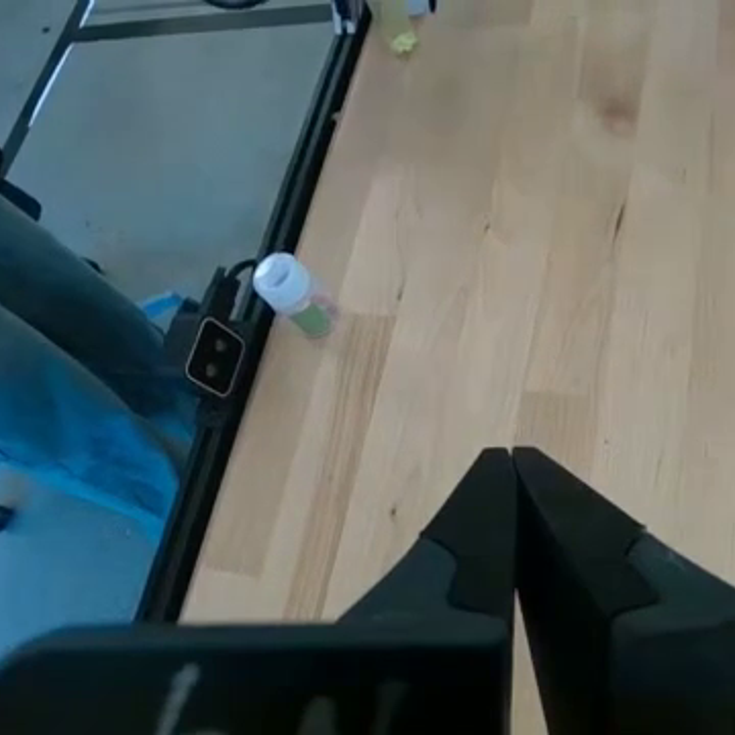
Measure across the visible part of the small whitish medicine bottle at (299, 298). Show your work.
True size: about 6.6 cm
Opposite edges: (262, 261), (330, 329)
Size in pixels = sqrt((330 - 262)^2 + (329 - 261)^2) = 96 px
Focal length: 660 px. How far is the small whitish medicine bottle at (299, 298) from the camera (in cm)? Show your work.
Depth = focal length * true size / size in pixels = 660 * 6.6 / 96 = 45.4 cm
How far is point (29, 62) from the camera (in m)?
2.216
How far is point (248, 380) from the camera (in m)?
0.462
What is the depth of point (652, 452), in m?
0.370
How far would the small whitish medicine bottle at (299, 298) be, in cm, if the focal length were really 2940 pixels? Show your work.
Depth = focal length * true size / size in pixels = 2940 * 6.6 / 96 = 202.1 cm
